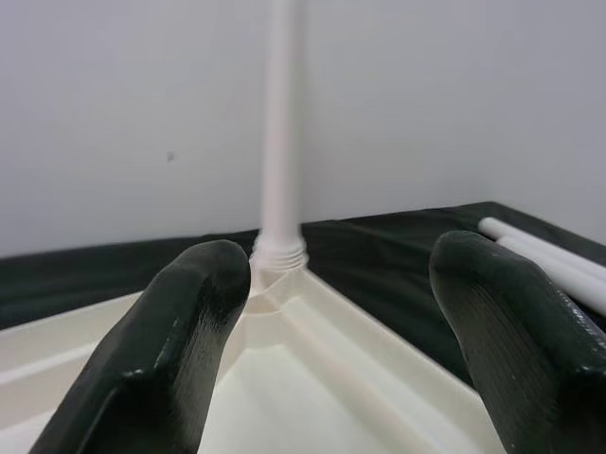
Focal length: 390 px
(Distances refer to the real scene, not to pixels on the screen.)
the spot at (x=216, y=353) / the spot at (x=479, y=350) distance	2.1 inches
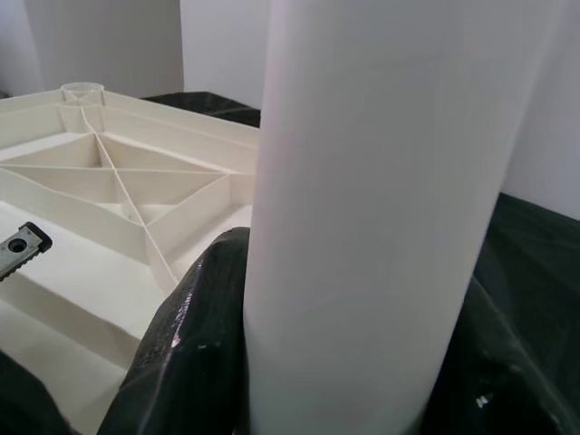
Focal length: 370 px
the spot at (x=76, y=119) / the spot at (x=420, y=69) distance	21.5 inches
